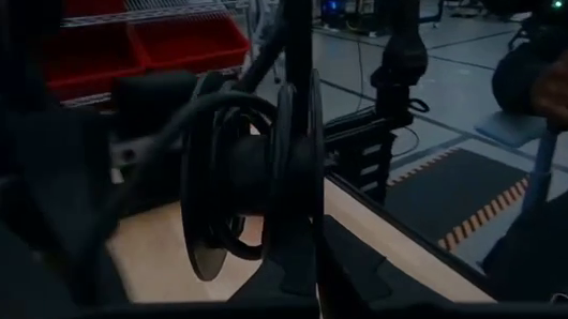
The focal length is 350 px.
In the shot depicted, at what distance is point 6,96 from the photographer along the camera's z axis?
0.410 feet

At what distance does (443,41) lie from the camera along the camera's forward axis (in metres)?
4.93

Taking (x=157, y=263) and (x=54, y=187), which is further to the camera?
(x=157, y=263)

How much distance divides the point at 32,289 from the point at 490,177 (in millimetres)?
2200

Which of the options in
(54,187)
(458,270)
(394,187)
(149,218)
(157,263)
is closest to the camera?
(54,187)

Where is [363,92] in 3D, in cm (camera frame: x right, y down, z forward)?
(75.6, -63.2, 329.8)

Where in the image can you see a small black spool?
[245,178]

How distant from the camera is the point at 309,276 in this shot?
2.60 inches

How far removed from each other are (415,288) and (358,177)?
2.146 ft

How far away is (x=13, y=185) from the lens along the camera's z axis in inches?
4.59

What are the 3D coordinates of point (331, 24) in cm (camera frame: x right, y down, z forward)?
(72.0, -204.0, 527.5)

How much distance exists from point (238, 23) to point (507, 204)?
1.75 meters

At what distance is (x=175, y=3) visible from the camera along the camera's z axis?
180.3cm

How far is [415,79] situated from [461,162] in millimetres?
1618

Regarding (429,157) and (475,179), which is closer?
(475,179)

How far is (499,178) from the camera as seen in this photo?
190.0 centimetres

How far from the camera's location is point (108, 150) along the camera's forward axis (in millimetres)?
128

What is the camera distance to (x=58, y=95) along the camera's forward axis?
4.961ft
